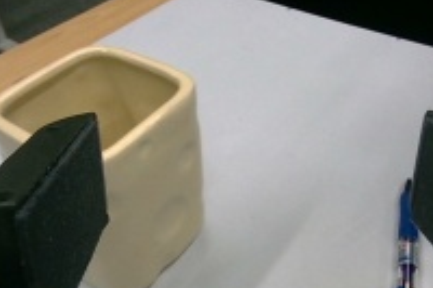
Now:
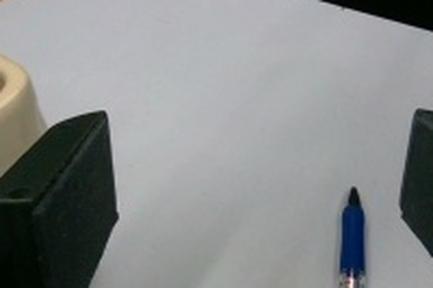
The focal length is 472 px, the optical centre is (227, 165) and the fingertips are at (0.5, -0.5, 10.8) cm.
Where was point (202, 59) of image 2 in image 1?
[279, 80]
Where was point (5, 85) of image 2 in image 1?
[178, 91]
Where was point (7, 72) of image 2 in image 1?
[180, 80]
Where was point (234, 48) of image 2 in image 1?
[306, 72]
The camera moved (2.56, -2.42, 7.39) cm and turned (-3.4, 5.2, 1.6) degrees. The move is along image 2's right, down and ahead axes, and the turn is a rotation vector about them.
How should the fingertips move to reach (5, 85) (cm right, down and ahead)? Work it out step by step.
Same point in image 1: (178, 91)
Lens distortion: small
Without the rotation = (178, 91) rotated by (3.4, -5.2, -1.6) degrees = (131, 63)
Parallax in x = 131 - 5 = 126 px
Pixels from centre = 131 - 227 = -96 px
Depth = (focal length * move right - pixels from centre * move ahead) / parallax = (472 * 2.56 - (-96) * 7.39) / 126 = (1208.32 - (-709.44)) / 126 = 1917.76 / 126 = 15.2 cm
Right of the camera = (x - centre x) * depth / focal length = (5 - 227) * 15.2 / 472 = -7.1 cm
Down from the camera = (y - centre y) * depth / focal length = (85 - 165) * 15.2 / 472 = -2.6 cm
From the fingertips = (right, down, depth) - fingertips = (-7.1, -2.6, 15.2) - (0.5, -0.5, 10.8) = (-7.6, -2.1, 4.4) cm
Between the fingers? no
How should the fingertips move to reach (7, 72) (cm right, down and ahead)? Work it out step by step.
Same point in image 1: (180, 80)
Lens distortion: small
Without the rotation = (180, 80) rotated by (3.4, -5.2, -1.6) degrees = (133, 51)
Parallax in x = 133 - 7 = 126 px
Pixels from centre = 133 - 227 = -94 px
Depth = (focal length * move right - pixels from centre * move ahead) / parallax = (472 * 2.56 - (-94) * 7.39) / 126 = (1208.32 - (-694.66)) / 126 = 1902.98 / 126 = 15.1 cm
Right of the camera = (x - centre x) * depth / focal length = (7 - 227) * 15.1 / 472 = -7.0 cm
Down from the camera = (y - centre y) * depth / focal length = (72 - 165) * 15.1 / 472 = -3.0 cm
From the fingertips = (right, down, depth) - fingertips = (-7.0, -3.0, 15.1) - (0.5, -0.5, 10.8) = (-7.5, -2.5, 4.3) cm
Between the fingers? no
